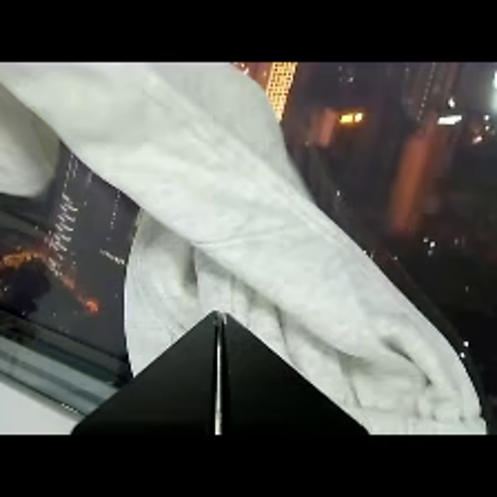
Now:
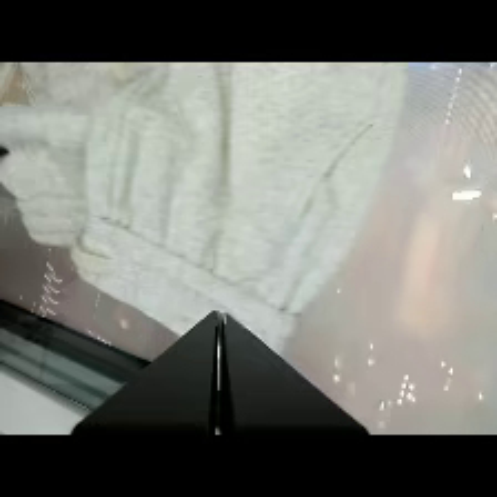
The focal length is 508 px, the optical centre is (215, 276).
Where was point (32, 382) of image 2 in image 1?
[13, 382]
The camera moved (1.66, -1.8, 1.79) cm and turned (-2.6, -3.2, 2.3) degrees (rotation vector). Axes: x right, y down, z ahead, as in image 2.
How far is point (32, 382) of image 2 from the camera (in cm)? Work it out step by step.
Match in image 1: (13, 382)
Lens distortion: small
Without the rotation = (13, 382) rotated by (2.6, 3.2, -2.3) degrees = (51, 364)
Shift in x = 51 - 32 = 19 px
Pixels from centre = 51 - 215 = -164 px
Depth = (focal length · move right - pixels from centre · move ahead) / shift = (508 · 1.66 - (-164) · 1.79) / 19 = (843.28 - (-293.56)) / 19 = 1136.84 / 19 = 59.8 cm
